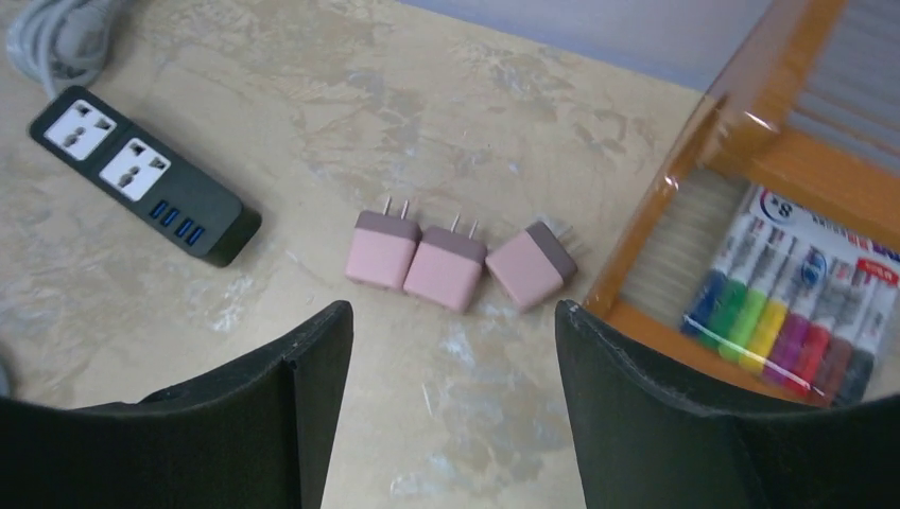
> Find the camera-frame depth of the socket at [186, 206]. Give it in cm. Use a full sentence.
The distance between the lens and the socket at [186, 206] is 29.9 centimetres.
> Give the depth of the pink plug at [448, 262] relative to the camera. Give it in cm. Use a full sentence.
The pink plug at [448, 262] sits 28.6 centimetres from the camera.
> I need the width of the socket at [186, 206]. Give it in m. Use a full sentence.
In reality, the socket at [186, 206] is 0.048 metres wide.
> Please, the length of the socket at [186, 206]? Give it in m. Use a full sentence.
The longest side of the socket at [186, 206] is approximately 0.163 metres.
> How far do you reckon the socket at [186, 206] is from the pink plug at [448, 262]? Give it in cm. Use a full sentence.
The socket at [186, 206] and the pink plug at [448, 262] are 17.6 centimetres apart.
